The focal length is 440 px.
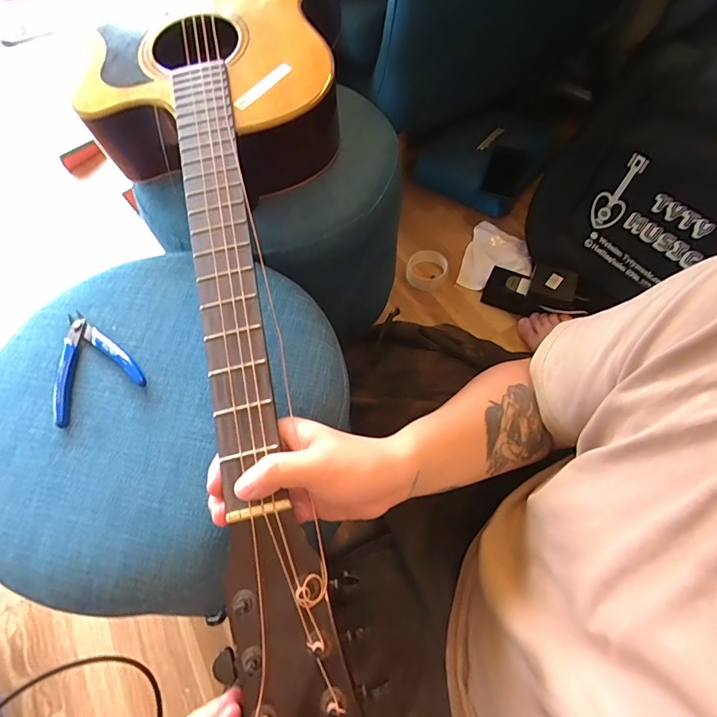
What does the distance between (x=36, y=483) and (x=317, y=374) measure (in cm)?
24.4

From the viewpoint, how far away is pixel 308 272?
54.3cm

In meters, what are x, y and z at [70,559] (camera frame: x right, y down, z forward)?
(-0.217, 0.151, 0.332)

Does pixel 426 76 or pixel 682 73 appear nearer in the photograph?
pixel 682 73

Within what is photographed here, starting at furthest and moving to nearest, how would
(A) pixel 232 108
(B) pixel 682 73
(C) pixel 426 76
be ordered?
1. (C) pixel 426 76
2. (B) pixel 682 73
3. (A) pixel 232 108

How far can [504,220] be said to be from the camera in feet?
3.080

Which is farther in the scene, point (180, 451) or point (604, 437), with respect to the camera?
point (180, 451)

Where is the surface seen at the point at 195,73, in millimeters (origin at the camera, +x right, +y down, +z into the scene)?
(-172, -299, 463)

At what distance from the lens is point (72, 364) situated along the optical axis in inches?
15.94

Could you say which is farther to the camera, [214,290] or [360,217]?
[360,217]

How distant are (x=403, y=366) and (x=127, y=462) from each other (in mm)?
356

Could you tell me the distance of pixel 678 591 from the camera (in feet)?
0.751

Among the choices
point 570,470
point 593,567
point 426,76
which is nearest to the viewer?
point 593,567

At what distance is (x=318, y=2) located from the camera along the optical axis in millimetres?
643

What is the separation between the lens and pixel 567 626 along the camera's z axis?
310 mm

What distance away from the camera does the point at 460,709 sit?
436 mm

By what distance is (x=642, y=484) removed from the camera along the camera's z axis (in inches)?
10.72

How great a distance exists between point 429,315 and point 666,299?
0.578 m

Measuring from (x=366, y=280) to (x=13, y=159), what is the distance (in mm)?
994

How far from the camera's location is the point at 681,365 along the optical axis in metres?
0.270

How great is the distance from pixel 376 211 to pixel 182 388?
0.314 metres

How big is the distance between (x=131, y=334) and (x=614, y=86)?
2.521ft

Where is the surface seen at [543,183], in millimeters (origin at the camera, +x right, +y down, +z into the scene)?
(395, -375, 944)
